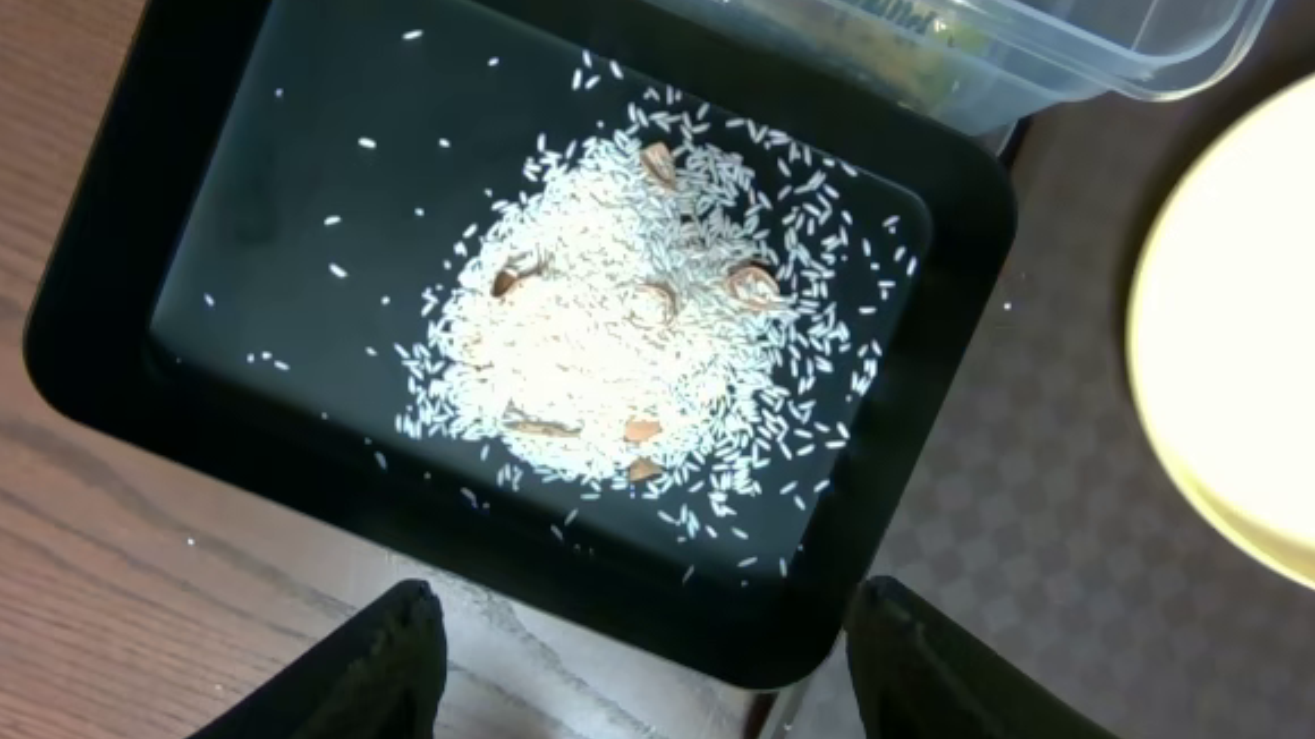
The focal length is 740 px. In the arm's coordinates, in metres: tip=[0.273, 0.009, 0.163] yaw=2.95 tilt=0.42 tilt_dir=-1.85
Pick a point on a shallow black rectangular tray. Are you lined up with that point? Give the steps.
Shallow black rectangular tray: pixel (753, 635)
Spot straight below the gripper: (620, 434)
Gap right in the image ≈ 0.047 m
Gap up in the image ≈ -0.070 m
Image right, in the arm's axes = (cos(yaw), sin(yaw)) = (cos(2.95), sin(2.95)) = (-0.982, 0.190)
Image up, in the arm's axes = (-sin(yaw), cos(yaw)) = (-0.190, -0.982)
Move = gap right × image right + gap up × image up = 0.047 × (-0.982, 0.190) + (-0.070) × (-0.190, -0.982) = (-0.033, 0.078) m
Goal = tip + move = (0.273, 0.009) + (-0.033, 0.078) = (0.240, 0.087) m
Distance to move = √((-0.033)² + 0.078²) = 0.085 m
Lined up (within 0.02 m)? 0.085 ≥ 0.02, so no
